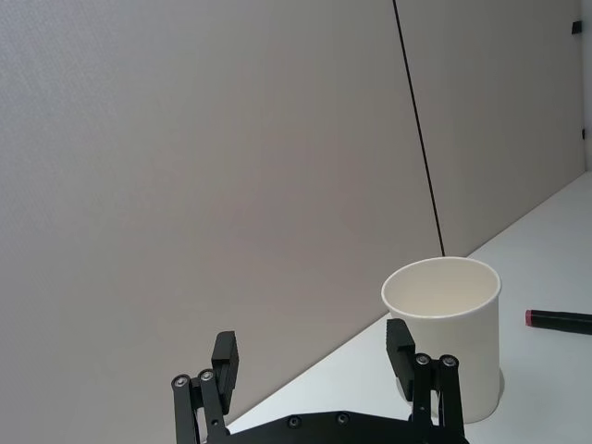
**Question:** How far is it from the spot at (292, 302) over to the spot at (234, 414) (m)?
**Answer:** 0.127 metres

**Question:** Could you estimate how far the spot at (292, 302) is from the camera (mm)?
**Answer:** 389 millimetres

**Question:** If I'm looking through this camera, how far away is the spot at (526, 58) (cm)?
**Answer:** 54.5 centimetres

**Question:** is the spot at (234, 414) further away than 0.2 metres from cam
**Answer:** yes

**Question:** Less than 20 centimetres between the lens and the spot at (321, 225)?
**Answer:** no

